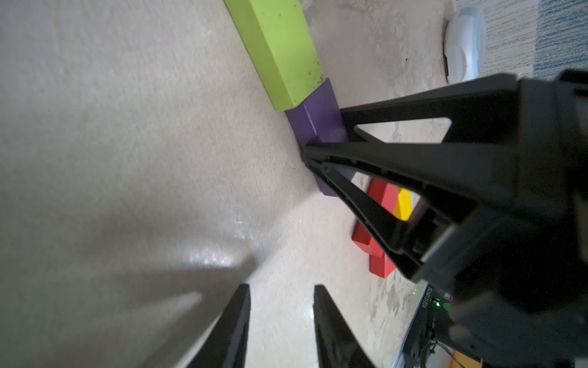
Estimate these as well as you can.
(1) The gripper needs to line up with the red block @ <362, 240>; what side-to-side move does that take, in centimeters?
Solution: 6.2 cm right
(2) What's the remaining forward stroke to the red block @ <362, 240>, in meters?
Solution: Approximately 0.065 m
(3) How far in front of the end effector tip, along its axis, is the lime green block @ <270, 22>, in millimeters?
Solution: Approximately 44 mm
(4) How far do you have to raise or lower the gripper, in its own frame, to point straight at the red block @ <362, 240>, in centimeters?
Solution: 2.9 cm down
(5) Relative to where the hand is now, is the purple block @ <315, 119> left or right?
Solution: Right
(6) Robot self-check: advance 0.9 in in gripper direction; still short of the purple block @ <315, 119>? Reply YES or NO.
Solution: YES
